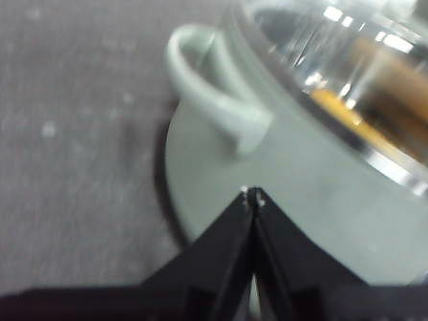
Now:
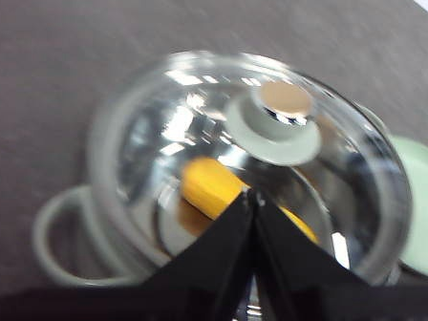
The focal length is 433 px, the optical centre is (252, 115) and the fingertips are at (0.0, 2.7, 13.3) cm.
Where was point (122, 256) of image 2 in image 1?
[259, 94]
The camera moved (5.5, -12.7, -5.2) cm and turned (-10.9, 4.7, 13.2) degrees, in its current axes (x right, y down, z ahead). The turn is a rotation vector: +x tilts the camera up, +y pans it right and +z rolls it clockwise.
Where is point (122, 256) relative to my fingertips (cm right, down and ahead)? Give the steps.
Same point in image 1: (259, 94)
Lens distortion: small
Corrected for the turn = (259, 94) rotated by (10.9, -4.7, -13.2) degrees = (209, 13)
Parallax in y = 13 - 256 = -243 px
Pixels from centre = 13 - 115 = -102 px
Depth = (focal length * move down - pixels from centre * move ahead) / parallax = (433 * (-12.7) - (-102) * (-5.2)) / (-243) = (-5499.1 - 530.4) / (-243) = -6029.5 / (-243) = 24.8 cm
Right of the camera = (x - centre x) * depth / focal length = (122 - 252) * 24.8 / 433 = -7.4 cm
Down from the camera = (y - centre y) * depth / focal length = (256 - 115) * 24.8 / 433 = 8.1 cm
From the fingertips = (right, down, depth) - fingertips = (-7.4, 8.1, 24.8) - (0.0, 2.7, 13.3) = (-7.4, 5.4, 11.5) cm
Between the fingers? no
